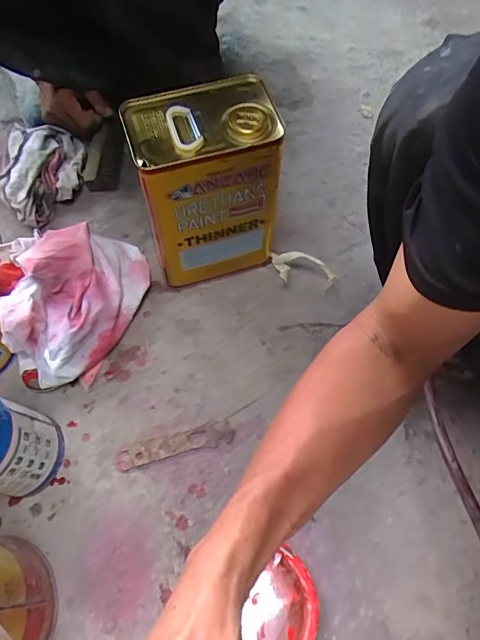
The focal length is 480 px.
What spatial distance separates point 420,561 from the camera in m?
0.558

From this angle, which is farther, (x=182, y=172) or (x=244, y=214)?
(x=244, y=214)

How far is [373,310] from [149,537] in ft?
1.261

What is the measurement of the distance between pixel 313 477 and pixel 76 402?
0.401m

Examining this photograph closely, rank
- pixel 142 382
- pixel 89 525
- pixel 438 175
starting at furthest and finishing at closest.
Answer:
pixel 142 382, pixel 89 525, pixel 438 175

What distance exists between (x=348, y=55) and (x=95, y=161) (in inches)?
20.31

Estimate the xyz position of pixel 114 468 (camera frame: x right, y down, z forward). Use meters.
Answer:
(-0.154, 0.182, 0.591)

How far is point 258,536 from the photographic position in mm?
296

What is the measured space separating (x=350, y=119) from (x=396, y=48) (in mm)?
191

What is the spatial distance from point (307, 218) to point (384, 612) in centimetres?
54.7

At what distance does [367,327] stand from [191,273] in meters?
0.361

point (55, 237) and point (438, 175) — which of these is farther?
point (55, 237)

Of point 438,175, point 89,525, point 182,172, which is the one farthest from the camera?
point 89,525

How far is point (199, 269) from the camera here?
0.681m

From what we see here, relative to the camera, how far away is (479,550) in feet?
1.853

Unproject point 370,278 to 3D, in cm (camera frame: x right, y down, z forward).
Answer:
(19.3, -6.1, 71.0)

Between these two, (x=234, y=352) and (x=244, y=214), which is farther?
(x=234, y=352)

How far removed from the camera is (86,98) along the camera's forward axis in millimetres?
753

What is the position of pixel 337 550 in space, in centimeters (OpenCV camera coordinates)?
(11.4, 27.0, 56.5)

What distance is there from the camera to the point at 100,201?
76.6 centimetres

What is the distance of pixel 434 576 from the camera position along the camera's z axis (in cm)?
55.2

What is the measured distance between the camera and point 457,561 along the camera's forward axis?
560 millimetres

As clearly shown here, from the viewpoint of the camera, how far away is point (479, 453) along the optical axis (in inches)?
23.78
